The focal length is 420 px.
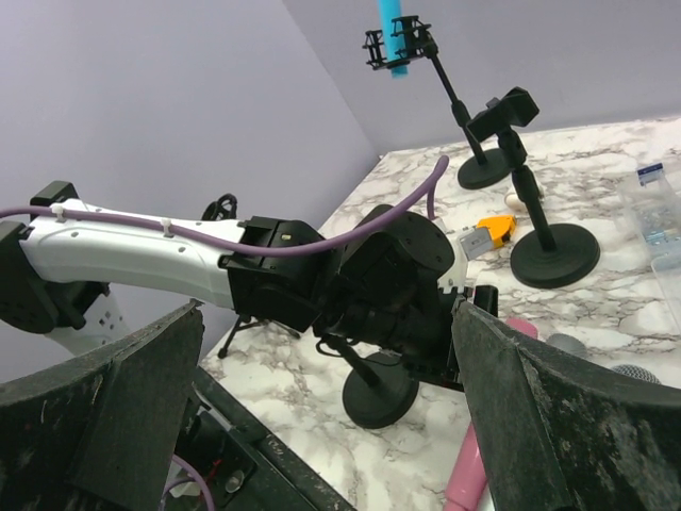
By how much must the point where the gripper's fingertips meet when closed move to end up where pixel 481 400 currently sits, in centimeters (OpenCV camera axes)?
(4.6, 2.1, -2.9)

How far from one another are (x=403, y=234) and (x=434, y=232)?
0.037 m

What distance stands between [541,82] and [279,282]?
26.24 inches

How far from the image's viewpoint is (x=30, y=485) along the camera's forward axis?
68mm

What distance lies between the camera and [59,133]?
2.348 feet

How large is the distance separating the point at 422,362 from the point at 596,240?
30.9 cm

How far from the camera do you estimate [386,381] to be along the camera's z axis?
0.541 metres

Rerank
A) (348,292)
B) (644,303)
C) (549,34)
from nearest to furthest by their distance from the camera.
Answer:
(348,292) < (644,303) < (549,34)

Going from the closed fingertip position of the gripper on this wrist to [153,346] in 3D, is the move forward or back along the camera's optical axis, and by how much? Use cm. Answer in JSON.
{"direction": "back", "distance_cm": 3.8}

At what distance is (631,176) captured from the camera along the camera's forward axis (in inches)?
23.13

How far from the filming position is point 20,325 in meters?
0.396

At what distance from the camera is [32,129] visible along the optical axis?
27.26 inches

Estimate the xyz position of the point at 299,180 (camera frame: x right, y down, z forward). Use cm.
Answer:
(-10.7, -18.8, 102.0)

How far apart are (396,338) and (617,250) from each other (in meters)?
0.343

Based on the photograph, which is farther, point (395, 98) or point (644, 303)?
point (395, 98)

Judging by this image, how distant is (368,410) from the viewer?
529mm

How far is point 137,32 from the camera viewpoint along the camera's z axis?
775 millimetres

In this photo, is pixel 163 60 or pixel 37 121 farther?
pixel 163 60

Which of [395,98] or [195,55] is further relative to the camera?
[395,98]

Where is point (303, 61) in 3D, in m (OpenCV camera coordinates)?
(-0.095, -0.471, 0.997)

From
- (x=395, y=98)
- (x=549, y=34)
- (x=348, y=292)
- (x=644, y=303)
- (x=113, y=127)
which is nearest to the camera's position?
(x=348, y=292)

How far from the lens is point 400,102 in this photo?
0.977 m

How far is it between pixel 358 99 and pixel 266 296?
33.70 inches

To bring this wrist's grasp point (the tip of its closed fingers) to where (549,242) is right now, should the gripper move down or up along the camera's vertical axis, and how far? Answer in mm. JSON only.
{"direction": "up", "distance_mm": 40}

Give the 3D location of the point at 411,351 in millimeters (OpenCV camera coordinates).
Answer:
(60, 84, 372)

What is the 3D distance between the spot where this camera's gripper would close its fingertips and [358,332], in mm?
200

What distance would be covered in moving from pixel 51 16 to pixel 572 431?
3.032 ft
